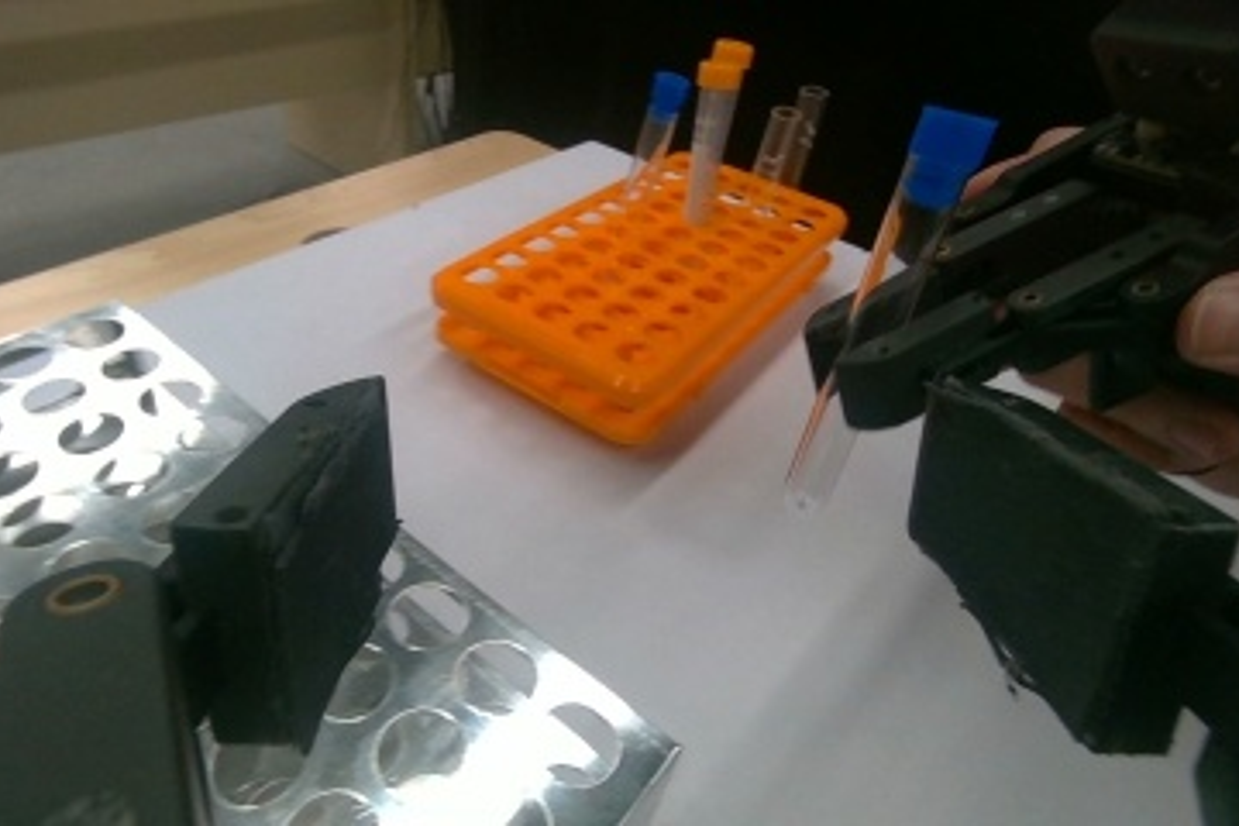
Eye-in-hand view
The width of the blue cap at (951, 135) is 1.6 cm.
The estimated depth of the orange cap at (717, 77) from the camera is 37.9 cm.
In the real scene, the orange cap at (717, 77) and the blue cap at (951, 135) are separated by 23.3 cm, point to point.
